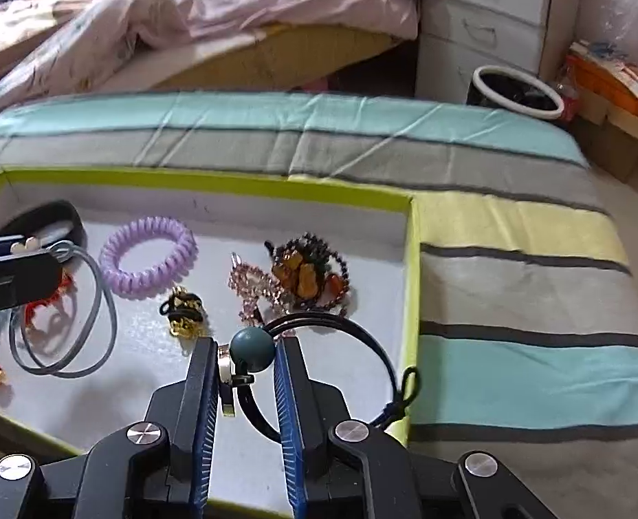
Would you say the point at x=335, y=127 is behind the point at x=524, y=314, depth-wise, from the camera's view?
yes
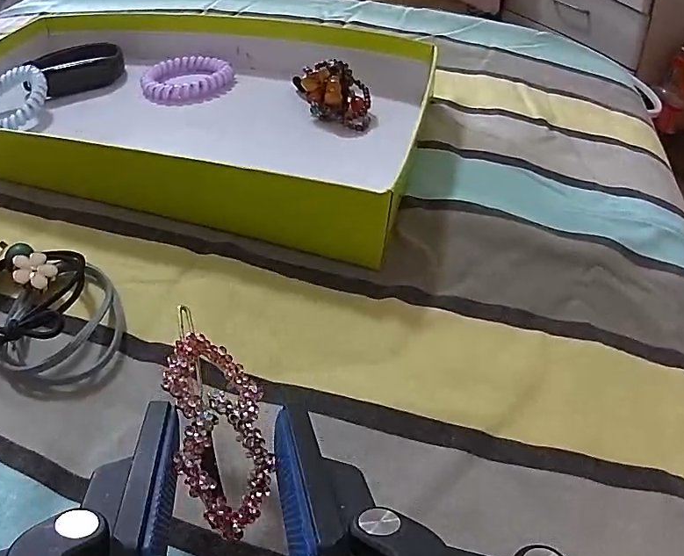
Would you say the point at x=133, y=227 is behind the point at x=515, y=501, depth-wise, from the camera's view?
yes
